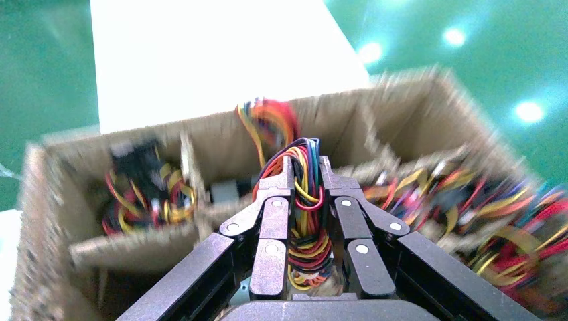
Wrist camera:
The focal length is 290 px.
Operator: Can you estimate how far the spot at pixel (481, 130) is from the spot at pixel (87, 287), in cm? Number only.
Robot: 37.5
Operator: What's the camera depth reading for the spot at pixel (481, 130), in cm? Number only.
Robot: 28.0
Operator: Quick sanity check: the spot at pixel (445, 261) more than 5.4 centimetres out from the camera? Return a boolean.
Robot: True
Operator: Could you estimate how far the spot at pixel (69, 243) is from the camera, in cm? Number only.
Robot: 22.8
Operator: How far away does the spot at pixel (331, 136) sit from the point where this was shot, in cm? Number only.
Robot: 33.0
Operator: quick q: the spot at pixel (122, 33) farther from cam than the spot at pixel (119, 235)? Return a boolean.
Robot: True
